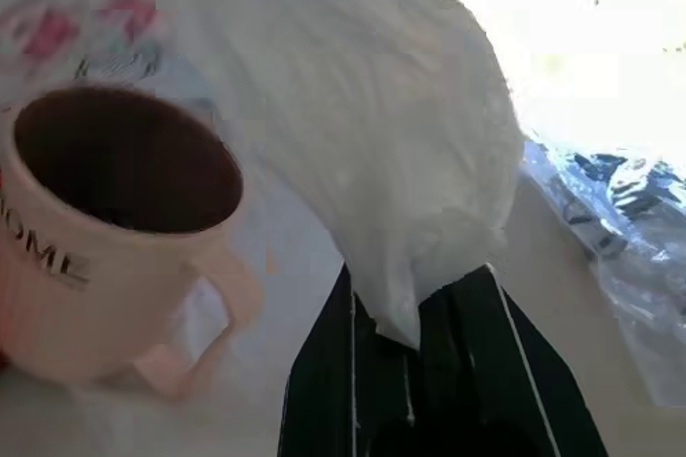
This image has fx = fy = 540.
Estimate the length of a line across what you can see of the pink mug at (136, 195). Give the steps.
True size ≈ 11.2 cm
Opposite edges: (114, 372), (149, 95)
Size in pixels = √((149 − 114)² + (372 − 95)²) = 279 px
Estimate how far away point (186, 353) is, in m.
0.24
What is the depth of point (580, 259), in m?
0.35
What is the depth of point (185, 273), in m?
0.19
